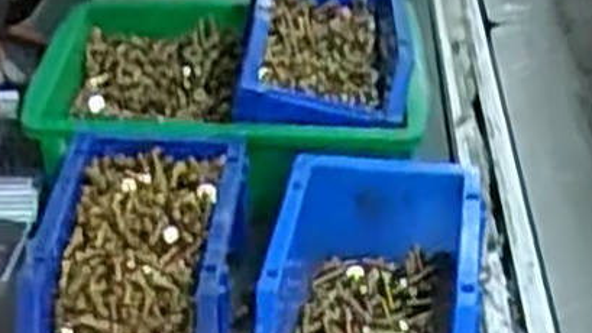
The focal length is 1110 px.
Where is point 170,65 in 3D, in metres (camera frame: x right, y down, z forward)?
(-0.089, -0.071, 0.784)

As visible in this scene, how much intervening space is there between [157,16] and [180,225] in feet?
0.890

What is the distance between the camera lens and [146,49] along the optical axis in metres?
0.800

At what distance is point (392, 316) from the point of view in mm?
616

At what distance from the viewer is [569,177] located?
31.18 inches

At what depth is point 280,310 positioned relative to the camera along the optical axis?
0.596 metres

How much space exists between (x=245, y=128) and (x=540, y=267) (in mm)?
209

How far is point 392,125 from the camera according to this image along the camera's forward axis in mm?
686

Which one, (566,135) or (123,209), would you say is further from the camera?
(566,135)

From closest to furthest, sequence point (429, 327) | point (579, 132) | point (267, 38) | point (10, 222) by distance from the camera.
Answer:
1. point (429, 327)
2. point (10, 222)
3. point (267, 38)
4. point (579, 132)

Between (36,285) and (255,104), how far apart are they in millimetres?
197

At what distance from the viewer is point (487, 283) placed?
27.08 inches

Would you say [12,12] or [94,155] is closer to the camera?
[94,155]

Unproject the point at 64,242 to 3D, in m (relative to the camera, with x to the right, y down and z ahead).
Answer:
(-0.122, 0.040, 0.585)

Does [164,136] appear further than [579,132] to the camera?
No

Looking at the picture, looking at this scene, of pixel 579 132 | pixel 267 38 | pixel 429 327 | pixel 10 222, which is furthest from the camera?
pixel 579 132

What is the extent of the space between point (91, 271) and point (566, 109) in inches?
17.73

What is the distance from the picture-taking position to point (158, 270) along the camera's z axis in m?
0.594

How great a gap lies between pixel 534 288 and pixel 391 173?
0.129 m

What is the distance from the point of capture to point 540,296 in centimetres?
68.4

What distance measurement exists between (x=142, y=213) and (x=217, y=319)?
90 millimetres

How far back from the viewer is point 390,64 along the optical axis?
0.717 m

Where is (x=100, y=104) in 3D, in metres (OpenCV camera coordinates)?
(-0.133, -0.042, 0.756)
